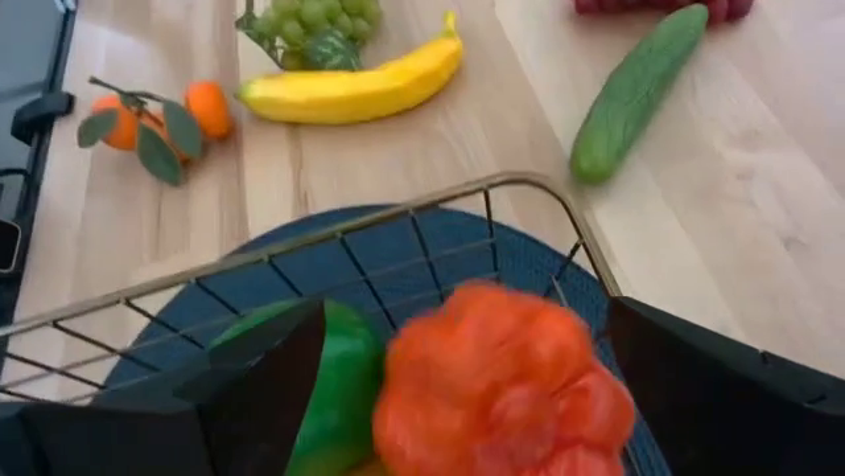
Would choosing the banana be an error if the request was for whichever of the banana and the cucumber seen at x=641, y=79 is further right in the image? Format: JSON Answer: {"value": "yes"}
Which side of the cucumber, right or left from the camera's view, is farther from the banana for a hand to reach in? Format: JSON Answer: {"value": "right"}
